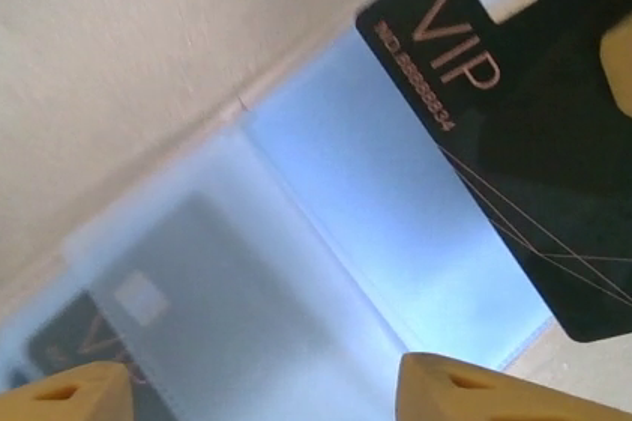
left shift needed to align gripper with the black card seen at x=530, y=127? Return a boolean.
false
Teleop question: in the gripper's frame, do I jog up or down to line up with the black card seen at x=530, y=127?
It's up in the gripper's frame.
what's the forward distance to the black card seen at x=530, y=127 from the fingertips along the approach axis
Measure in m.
The black card seen at x=530, y=127 is 0.032 m ahead.
